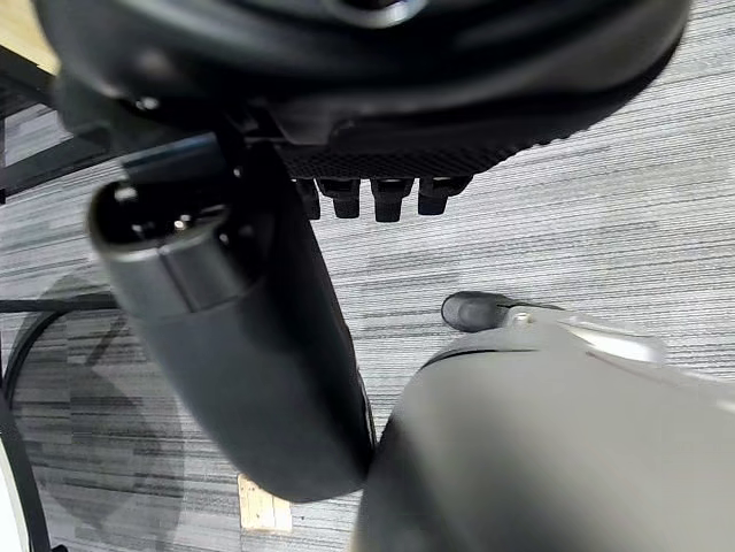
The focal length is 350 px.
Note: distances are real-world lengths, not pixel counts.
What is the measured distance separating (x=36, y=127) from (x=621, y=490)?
1.422 meters

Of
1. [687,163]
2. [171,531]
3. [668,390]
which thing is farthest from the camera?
[171,531]

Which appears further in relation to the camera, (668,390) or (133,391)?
(133,391)

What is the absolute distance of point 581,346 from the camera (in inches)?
6.42

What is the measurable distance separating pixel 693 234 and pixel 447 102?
0.657 metres

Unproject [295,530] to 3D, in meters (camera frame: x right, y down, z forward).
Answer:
(-0.134, 0.465, 0.662)

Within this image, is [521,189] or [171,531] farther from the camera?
[171,531]

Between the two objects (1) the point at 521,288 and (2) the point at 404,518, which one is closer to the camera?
(2) the point at 404,518

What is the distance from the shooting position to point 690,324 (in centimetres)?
51.1

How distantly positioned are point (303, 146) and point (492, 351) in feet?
0.397

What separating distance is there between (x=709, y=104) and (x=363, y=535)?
0.741m

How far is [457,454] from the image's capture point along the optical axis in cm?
9.6

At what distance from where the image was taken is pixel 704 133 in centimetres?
51.2

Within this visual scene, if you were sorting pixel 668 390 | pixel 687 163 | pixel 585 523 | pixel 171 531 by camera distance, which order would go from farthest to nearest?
pixel 171 531 → pixel 687 163 → pixel 668 390 → pixel 585 523

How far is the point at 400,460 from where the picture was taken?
9.8 cm

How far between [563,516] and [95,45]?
0.123 m

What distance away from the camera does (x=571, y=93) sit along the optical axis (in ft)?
0.198

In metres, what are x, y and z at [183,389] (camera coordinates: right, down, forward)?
(-0.036, 0.021, 0.070)

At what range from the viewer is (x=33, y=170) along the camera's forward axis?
0.815 m

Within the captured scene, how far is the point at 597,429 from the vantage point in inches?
4.11

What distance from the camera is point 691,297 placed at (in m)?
0.511

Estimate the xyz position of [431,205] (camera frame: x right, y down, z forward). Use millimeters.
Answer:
(25, -31, 133)

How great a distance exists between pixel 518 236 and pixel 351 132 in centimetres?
57.8
